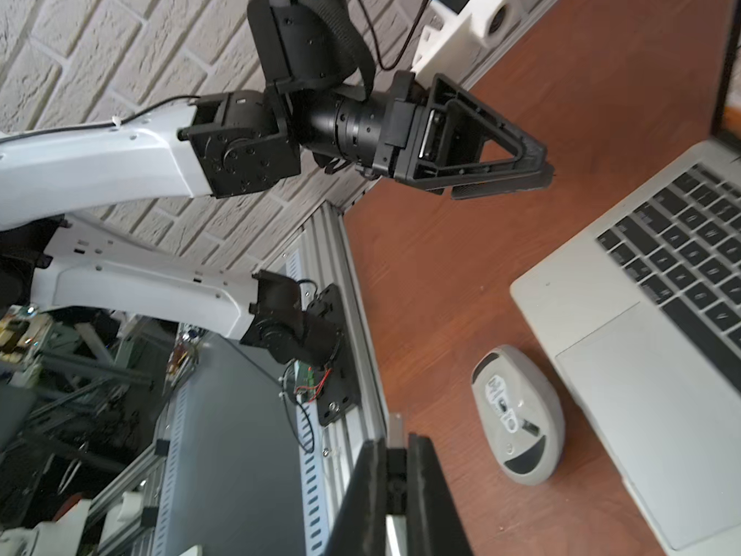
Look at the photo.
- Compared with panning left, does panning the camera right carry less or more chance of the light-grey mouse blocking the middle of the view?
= more
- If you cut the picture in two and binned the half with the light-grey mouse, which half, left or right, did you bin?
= right
